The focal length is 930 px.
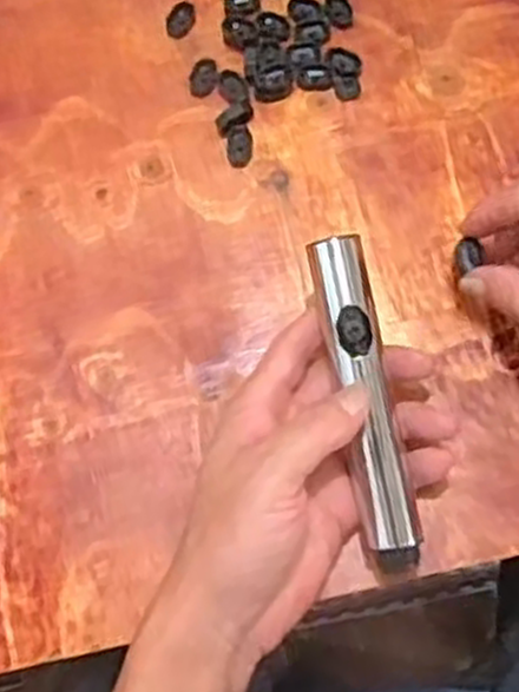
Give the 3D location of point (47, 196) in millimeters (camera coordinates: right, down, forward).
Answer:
(-117, -83, 510)

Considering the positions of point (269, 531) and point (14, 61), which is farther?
point (14, 61)

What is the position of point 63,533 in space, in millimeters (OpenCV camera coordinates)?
(-95, 89, 463)

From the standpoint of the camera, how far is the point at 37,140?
1.702 feet

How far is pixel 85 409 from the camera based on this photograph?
1.567 ft

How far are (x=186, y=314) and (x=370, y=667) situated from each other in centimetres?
67.7

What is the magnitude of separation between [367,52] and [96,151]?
166 millimetres

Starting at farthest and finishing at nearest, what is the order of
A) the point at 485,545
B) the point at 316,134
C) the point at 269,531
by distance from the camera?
the point at 316,134
the point at 485,545
the point at 269,531

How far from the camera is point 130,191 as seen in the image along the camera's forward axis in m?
0.508

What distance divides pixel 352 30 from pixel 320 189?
104 millimetres

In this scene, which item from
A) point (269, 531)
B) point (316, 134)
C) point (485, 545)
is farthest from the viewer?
point (316, 134)

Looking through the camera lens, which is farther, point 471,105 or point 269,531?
point 471,105

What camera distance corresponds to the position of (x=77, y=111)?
20.54 inches

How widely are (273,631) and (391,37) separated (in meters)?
0.328

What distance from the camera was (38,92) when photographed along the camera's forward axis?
0.526m

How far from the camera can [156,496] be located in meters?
0.466

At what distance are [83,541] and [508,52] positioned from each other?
35.3cm

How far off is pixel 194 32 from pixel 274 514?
29.3cm

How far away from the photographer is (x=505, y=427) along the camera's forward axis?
468mm

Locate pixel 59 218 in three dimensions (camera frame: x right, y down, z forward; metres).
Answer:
(-0.109, -0.070, 0.505)

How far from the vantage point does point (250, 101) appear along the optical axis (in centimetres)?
51.5

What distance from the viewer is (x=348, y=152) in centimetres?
50.7

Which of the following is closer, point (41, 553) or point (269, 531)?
point (269, 531)
